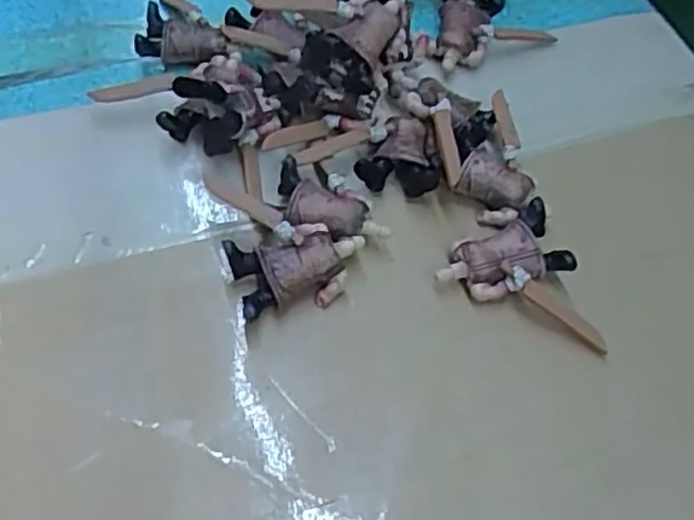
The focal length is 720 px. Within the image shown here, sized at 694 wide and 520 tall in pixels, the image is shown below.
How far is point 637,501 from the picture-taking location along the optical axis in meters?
0.282

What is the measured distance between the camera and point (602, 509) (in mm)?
279

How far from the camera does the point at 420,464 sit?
11.18 inches

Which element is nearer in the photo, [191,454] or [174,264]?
[191,454]

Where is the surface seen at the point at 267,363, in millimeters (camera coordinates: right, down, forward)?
(-34, 44, 304)

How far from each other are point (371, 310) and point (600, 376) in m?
0.103

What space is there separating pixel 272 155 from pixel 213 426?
5.58 inches

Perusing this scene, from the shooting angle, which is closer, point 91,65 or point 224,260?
point 224,260

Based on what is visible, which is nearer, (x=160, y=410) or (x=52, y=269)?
(x=160, y=410)

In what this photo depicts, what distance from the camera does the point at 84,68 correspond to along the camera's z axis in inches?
15.38

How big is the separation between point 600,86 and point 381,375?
222 mm

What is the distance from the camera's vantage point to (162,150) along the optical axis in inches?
14.12

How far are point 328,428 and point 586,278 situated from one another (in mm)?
136

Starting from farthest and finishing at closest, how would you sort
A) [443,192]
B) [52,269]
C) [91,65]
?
[91,65]
[443,192]
[52,269]

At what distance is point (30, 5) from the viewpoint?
0.418m

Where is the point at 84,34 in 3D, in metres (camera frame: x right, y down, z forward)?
(-0.149, -0.128, 0.408)

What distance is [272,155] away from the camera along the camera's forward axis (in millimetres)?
361

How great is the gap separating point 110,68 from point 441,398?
9.84 inches

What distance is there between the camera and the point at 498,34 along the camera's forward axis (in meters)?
0.411

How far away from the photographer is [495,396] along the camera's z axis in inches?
11.90

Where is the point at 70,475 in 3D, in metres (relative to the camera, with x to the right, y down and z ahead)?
(-0.104, 0.082, 0.272)

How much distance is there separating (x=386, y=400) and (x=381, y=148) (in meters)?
0.127

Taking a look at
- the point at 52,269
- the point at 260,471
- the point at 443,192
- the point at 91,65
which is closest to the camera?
the point at 260,471
